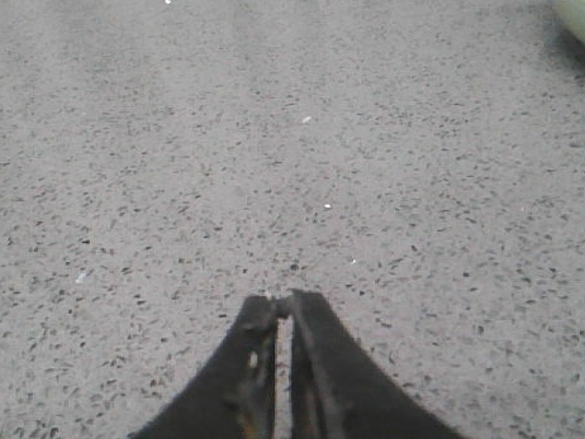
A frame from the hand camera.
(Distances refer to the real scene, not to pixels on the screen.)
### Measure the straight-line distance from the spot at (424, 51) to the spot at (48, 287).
21.9 cm.

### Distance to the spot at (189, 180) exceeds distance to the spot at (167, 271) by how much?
4.1 cm.

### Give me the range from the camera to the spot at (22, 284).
20.4 cm.

